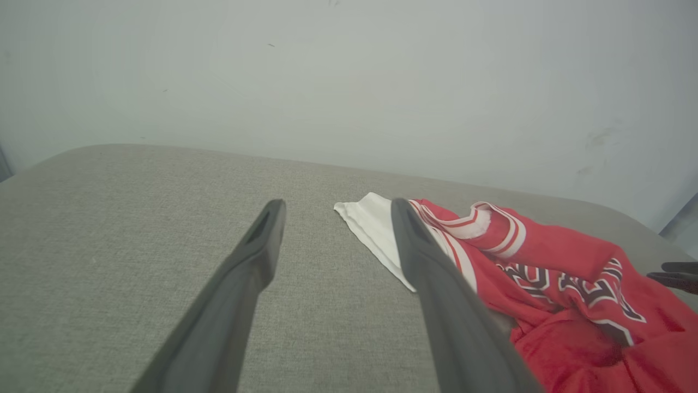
Input: Could you estimate how far the spot at (583, 328) is from the camera?
Output: About 19.3 cm
Input: How far does the spot at (72, 366) lie from the point of view of this shot?
Output: About 15.0 cm
Input: Tell me how far into the scene the spot at (149, 111) sits, measured from the camera.
Output: About 54.2 cm
Input: In this picture, how far from the camera is the spot at (119, 36)?
Output: About 47.1 cm
Input: Is the spot at (294, 336) nearer the camera than the spot at (492, 91), or is it the reverse?
Output: The spot at (294, 336)
